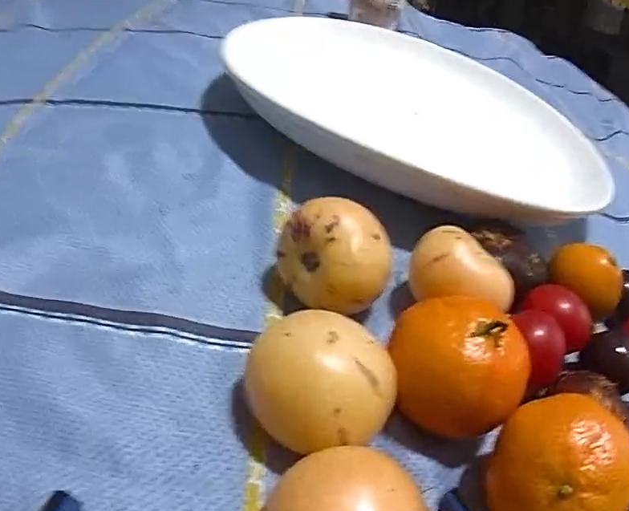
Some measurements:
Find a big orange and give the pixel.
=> 563,474
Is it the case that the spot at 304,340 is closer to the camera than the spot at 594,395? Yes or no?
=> yes
